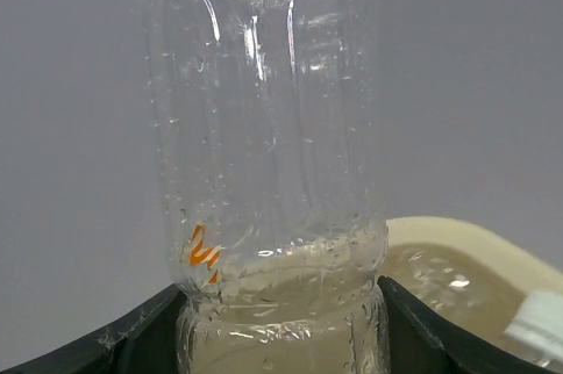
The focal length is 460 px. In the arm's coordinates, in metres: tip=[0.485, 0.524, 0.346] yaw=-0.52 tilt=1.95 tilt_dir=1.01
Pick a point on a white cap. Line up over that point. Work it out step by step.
White cap: at (556, 328)
Spot straight below the gripper: (286, 291)
Offset right in the image ≈ 0.096 m
Offset up in the image ≈ 0.013 m, ignoring height (the point only appears below the landing spot because of the viewpoint)
Image right, in the arm's axes = (cos(yaw), sin(yaw)) = (cos(-0.52), sin(-0.52)) = (0.868, -0.497)
Image up, in the arm's axes = (-sin(yaw), cos(yaw)) = (0.497, 0.868)
Move = offset right * image right + offset up * image up = 0.096 * (0.868, -0.497) + 0.013 * (0.497, 0.868) = (0.090, -0.036) m
Target = tip + move = (0.485, 0.524) + (0.090, -0.036) = (0.575, 0.488) m
Length of the move = sqrt(0.090^2 + (-0.036)^2) = 0.097 m
Lined up to begin with (within 0.02 m)? 0.097 >= 0.02, so no
